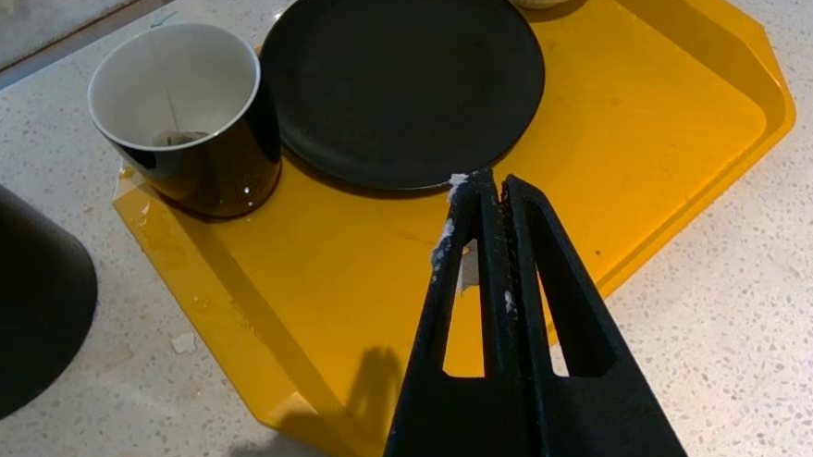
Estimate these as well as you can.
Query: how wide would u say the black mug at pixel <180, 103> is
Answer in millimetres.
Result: Around 115 mm, I'd say.
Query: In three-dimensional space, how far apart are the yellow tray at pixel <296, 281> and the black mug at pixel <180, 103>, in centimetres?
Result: Just about 13.2 cm.
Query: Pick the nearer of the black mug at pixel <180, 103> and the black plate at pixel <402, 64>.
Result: The black mug sits closer.
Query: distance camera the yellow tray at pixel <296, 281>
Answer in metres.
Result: 0.370 m or so.
